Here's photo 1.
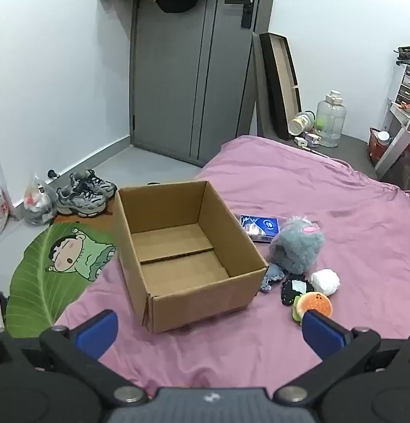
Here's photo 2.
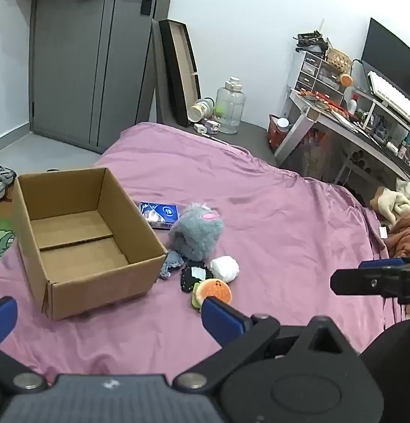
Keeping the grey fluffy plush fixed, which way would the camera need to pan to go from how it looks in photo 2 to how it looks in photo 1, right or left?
left
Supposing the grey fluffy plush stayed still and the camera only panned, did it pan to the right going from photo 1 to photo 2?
yes
